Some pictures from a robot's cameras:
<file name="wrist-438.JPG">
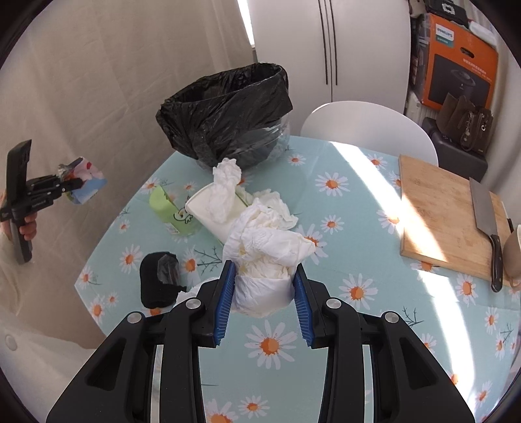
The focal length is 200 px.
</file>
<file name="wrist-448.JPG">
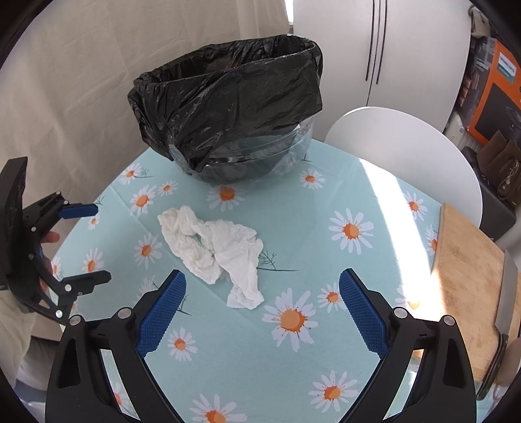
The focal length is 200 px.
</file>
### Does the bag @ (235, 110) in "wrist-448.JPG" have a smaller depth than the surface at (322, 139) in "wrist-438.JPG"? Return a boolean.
True

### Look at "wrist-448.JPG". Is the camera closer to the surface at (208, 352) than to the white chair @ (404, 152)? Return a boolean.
True

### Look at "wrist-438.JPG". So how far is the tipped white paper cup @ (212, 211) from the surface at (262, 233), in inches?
6.4

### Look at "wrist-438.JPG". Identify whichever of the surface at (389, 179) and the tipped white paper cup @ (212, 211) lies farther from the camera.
surface at (389, 179)

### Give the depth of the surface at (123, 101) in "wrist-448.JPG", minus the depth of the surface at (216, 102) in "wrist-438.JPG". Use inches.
6.7

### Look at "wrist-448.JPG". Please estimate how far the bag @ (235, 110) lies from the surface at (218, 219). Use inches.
6.1

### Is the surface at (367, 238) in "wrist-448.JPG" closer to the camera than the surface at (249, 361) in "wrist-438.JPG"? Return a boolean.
False

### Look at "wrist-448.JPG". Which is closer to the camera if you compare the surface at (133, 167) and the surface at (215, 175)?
surface at (215, 175)

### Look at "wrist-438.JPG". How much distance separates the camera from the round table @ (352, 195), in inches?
13.0

